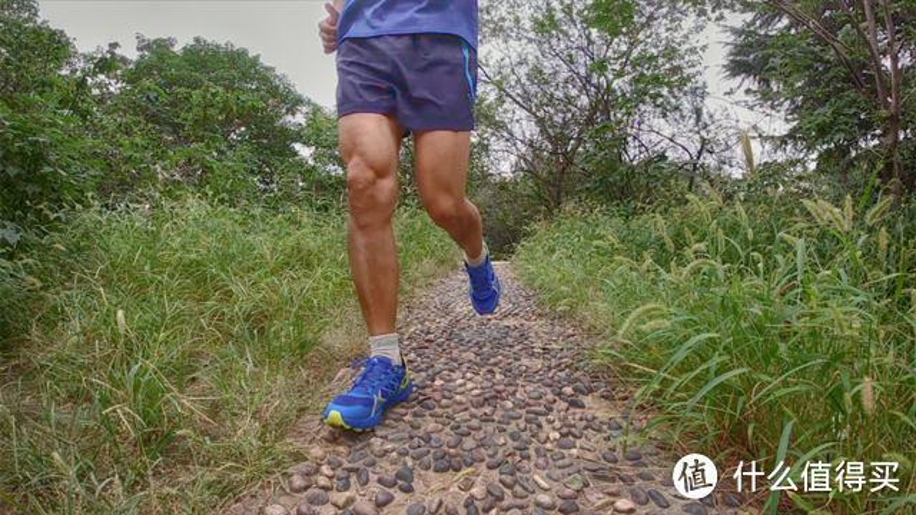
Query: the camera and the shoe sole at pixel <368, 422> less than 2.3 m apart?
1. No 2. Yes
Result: 2. Yes
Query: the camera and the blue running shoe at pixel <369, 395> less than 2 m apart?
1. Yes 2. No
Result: 1. Yes
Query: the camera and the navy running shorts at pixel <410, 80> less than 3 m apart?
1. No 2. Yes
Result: 2. Yes
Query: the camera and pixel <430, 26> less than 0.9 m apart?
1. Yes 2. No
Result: 2. No
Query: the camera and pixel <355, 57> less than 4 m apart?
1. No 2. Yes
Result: 2. Yes
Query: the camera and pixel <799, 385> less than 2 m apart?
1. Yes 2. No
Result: 1. Yes
